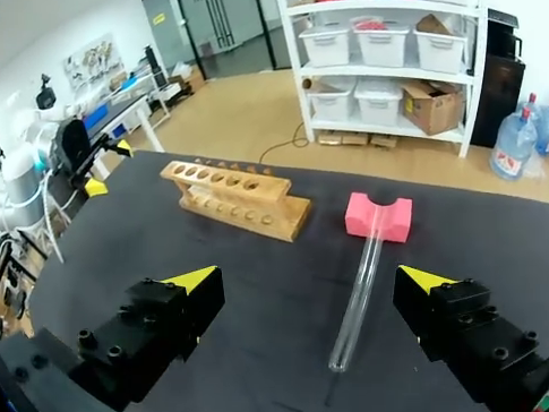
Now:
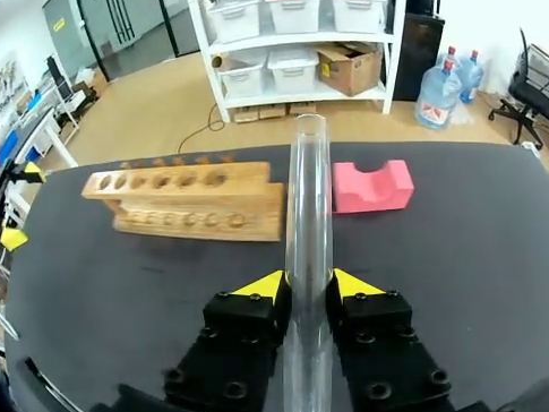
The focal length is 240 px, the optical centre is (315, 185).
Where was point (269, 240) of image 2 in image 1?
[285, 240]
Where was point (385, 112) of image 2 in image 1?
[461, 156]
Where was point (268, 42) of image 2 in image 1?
[356, 72]
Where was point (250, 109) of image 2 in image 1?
[334, 133]
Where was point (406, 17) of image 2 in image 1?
[487, 59]
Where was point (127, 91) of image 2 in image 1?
[222, 92]
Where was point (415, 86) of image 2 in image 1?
[494, 132]
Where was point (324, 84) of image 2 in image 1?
[406, 119]
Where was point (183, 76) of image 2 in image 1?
[277, 89]
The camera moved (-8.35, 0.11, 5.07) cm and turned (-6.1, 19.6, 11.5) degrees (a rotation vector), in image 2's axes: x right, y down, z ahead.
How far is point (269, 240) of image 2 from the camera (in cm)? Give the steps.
In image 1: (285, 240)
Lens distortion: small
Corrected for the turn = (285, 240) rotated by (6.1, -19.6, -11.5) degrees = (207, 232)
Parallax in x = 207 - 269 = -62 px
Pixels from centre = 207 - 315 = -108 px
Depth = (focal length × move right - pixels from centre × move ahead) / parallax = (240 × (-8.35) - (-108) × 5.07) / (-62) = (-2004 - (-547.56)) / (-62) = -1456.44 / (-62) = 23.5 cm
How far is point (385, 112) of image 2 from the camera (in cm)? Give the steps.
In image 1: (461, 156)
Lens distortion: too large to triangulate
Depth ≈ 157.8 cm
